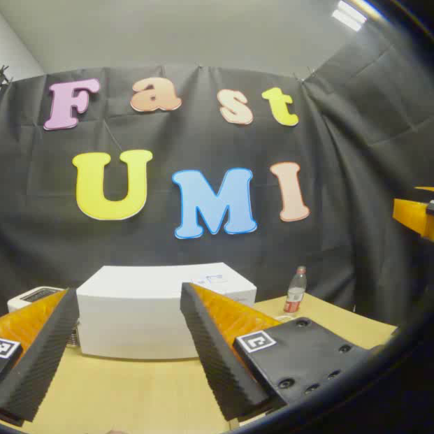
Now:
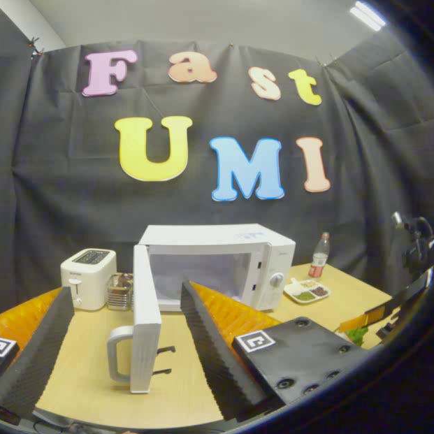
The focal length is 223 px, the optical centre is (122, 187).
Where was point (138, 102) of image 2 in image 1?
[98, 135]
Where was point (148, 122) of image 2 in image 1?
[106, 157]
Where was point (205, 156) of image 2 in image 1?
[167, 191]
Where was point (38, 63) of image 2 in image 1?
[4, 94]
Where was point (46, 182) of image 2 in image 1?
[5, 218]
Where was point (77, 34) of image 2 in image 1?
[54, 60]
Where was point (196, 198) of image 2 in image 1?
[157, 236]
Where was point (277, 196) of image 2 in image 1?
[249, 229]
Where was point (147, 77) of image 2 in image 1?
[109, 107]
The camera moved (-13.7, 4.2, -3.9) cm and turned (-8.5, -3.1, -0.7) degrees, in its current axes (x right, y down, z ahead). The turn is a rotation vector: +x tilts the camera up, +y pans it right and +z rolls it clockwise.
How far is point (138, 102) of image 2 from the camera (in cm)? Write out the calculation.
Same point in image 1: (98, 135)
Lens distortion: too large to triangulate
Depth ≈ 102.9 cm
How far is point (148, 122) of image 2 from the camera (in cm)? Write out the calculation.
Same point in image 1: (106, 157)
Lens distortion: too large to triangulate
Depth ≈ 100.5 cm
